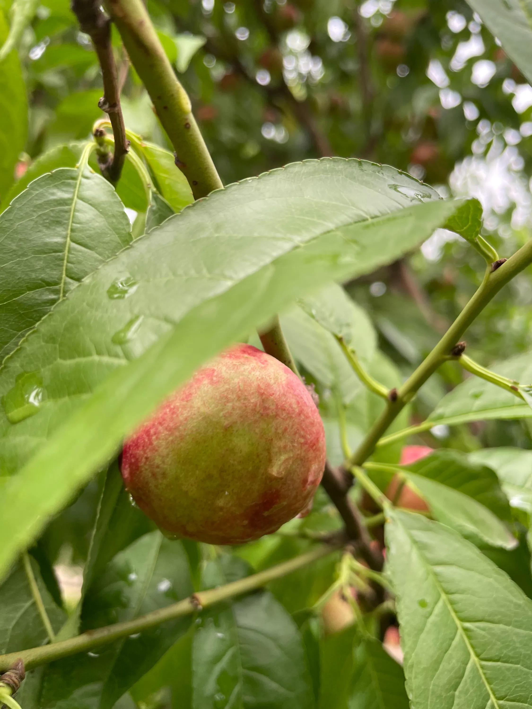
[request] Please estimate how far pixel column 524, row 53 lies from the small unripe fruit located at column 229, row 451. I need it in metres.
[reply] 0.123 metres
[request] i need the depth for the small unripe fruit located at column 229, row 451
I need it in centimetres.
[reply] 17.4 centimetres
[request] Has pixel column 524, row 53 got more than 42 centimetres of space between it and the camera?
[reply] no
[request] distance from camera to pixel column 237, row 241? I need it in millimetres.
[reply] 156 millimetres
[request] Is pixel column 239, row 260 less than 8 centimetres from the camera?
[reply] no
